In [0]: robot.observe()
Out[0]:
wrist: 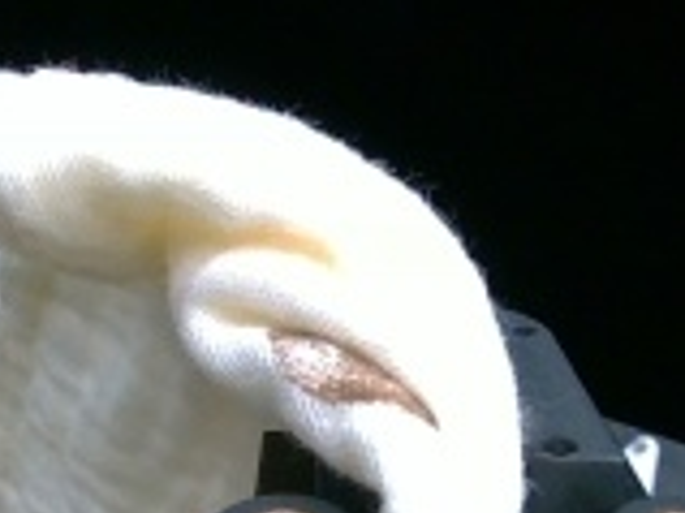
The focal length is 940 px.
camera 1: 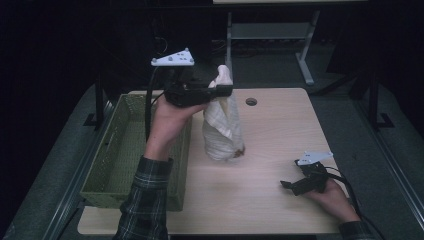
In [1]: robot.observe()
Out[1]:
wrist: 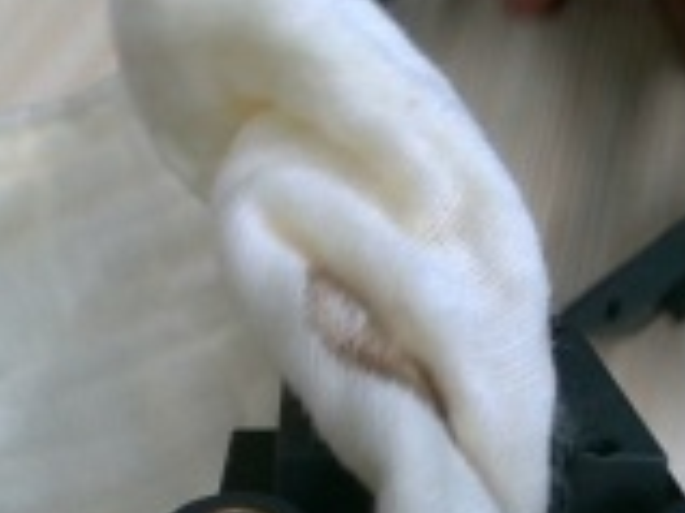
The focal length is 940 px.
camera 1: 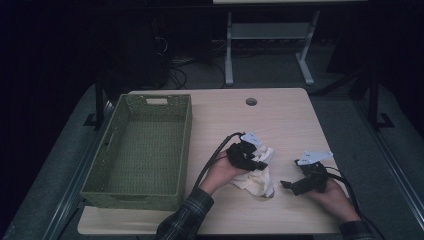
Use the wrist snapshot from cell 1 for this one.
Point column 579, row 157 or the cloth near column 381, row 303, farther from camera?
point column 579, row 157
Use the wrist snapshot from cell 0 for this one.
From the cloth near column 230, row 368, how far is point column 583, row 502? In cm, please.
They're about 3.5 centimetres apart.
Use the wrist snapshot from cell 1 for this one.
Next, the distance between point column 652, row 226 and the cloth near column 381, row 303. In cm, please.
~15.1 centimetres
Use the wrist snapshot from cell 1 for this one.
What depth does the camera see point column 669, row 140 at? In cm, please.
Depth: 23.7 centimetres.
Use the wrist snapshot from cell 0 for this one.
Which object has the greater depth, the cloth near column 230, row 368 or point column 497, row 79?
Point column 497, row 79 sits farther back.
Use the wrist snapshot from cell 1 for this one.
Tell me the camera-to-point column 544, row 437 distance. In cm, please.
8.5 centimetres, roughly.
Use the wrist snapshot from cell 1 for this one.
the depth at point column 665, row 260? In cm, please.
16.9 centimetres.
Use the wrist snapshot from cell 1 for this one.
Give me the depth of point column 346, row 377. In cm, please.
8.4 centimetres.
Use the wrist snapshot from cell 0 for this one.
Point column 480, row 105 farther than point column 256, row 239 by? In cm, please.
Roughly 108.2 centimetres.
